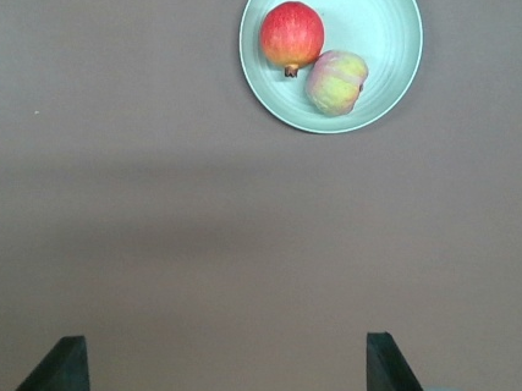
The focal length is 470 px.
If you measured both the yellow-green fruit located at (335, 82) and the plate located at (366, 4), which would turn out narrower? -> the yellow-green fruit
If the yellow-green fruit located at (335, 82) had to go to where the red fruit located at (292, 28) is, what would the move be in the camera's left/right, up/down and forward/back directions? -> 49 mm left, 60 mm up, 7 mm back
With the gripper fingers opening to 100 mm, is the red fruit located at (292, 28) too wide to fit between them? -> nope
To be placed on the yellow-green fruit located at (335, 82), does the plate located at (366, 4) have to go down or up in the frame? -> down
